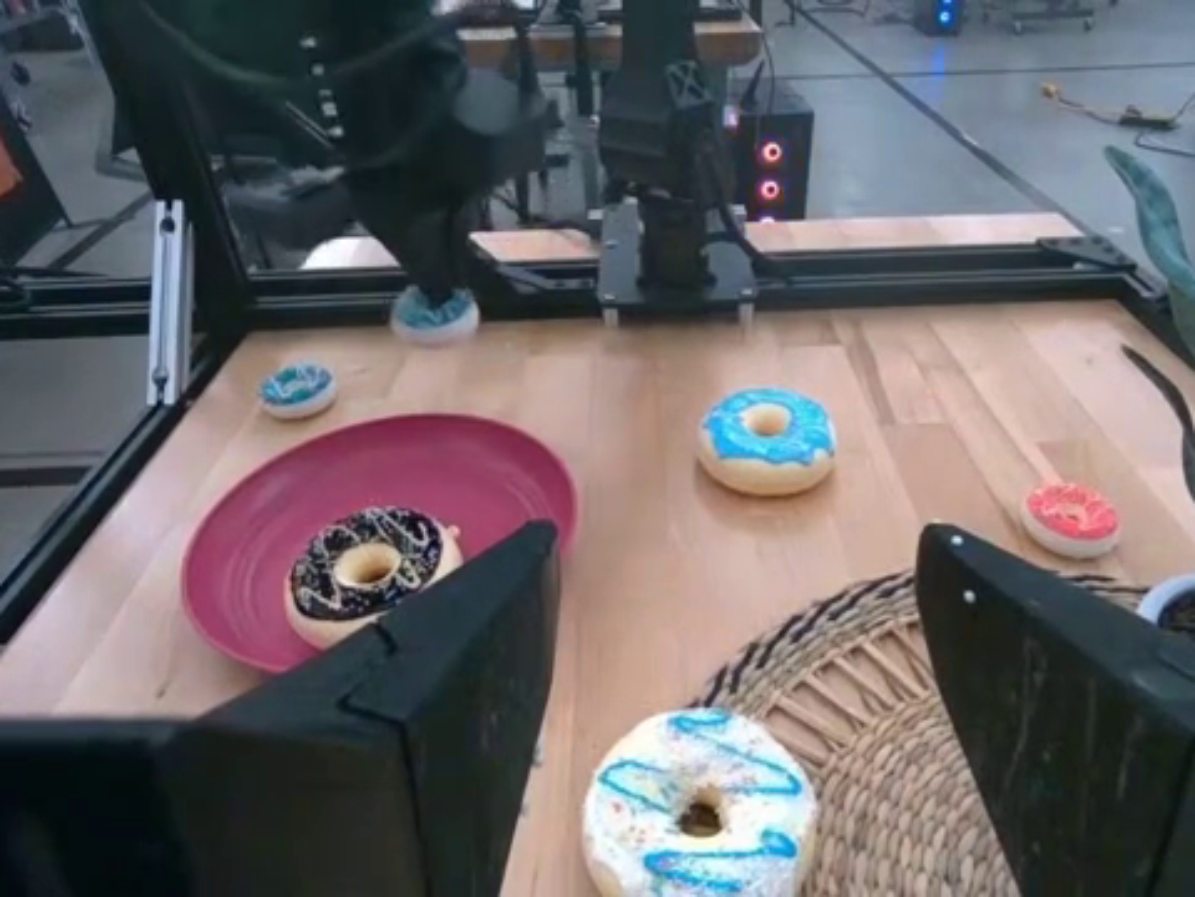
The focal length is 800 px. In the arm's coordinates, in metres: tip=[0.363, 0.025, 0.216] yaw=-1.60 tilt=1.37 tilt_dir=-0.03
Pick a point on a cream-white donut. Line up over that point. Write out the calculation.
Cream-white donut: at (700, 808)
Where the gripper would land: below the image
Error right in the image ≈ -0.002 m
Error up in the image ≈ 0.096 m
Image right, in the arm's axes = (cos(yaw), sin(yaw)) = (cos(-1.60), sin(-1.60)) = (-0.029, -1.000)
Image up, in the arm's axes = (-sin(yaw), cos(yaw)) = (1.000, -0.029)
Move = error right * image right + error up * image up = -0.002 * (-0.029, -1.000) + 0.096 * (1.000, -0.029) = (0.096, -0.001) m
Goal = tip + move = (0.363, 0.025) + (0.096, -0.001) = (0.459, 0.024) m
Distance to move = sqrt(0.096^2 + (-0.001)^2) = 0.096 m
Lined up to begin with (within 0.02 m)? 0.096 >= 0.02, so no
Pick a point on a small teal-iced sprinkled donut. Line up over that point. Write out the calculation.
Small teal-iced sprinkled donut: at (768, 434)
Where the gripper would land: below the image
Error right in the image ≈ 0.049 m
Error up in the image ≈ 0.334 m
Image right, in the arm's axes = (cos(yaw), sin(yaw)) = (cos(-1.60), sin(-1.60)) = (-0.029, -1.000)
Image up, in the arm's axes = (-sin(yaw), cos(yaw)) = (1.000, -0.029)
Move = error right * image right + error up * image up = 0.049 * (-0.029, -1.000) + 0.334 * (1.000, -0.029) = (0.333, -0.059) m
Goal = tip + move = (0.363, 0.025) + (0.333, -0.059) = (0.696, -0.034) m
Distance to move = sqrt(0.333^2 + (-0.059)^2) = 0.338 m
Lined up to begin with (within 0.02 m)? 0.338 >= 0.02, so no
